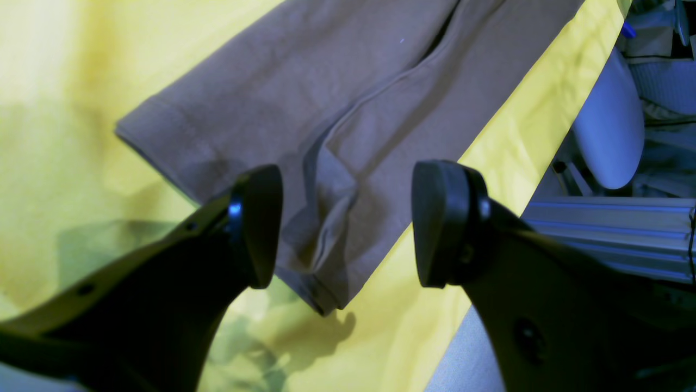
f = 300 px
Between the aluminium rail at column 615, row 228 and point column 235, row 374, the one lying at greater depth is the aluminium rail at column 615, row 228.
A string stretched from the aluminium rail at column 615, row 228 to point column 50, row 286 would measure 0.42 m.
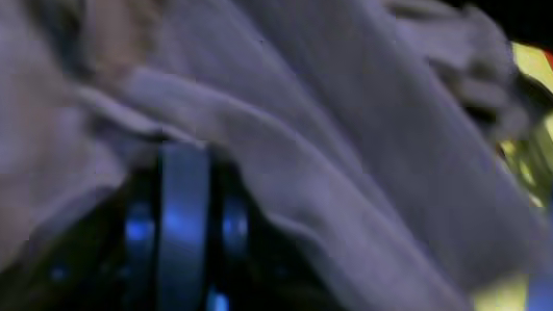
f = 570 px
Between point column 84, row 53 and point column 159, row 258, the one lying at greater depth is point column 84, row 53.
A string stretched from point column 208, row 27 to point column 191, row 178 would measure 0.07 m.
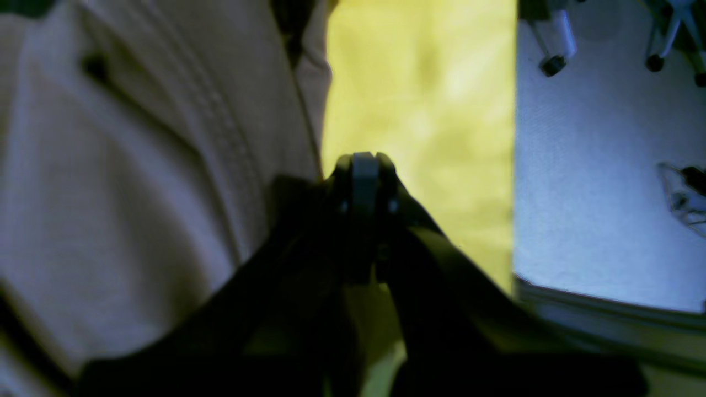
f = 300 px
Between point column 108, row 209 and point column 450, row 150, the one lying at greater depth is point column 450, row 150.
A string stretched from the yellow cloth at column 418, row 110 to point column 483, row 233 would measure 0.06 m.
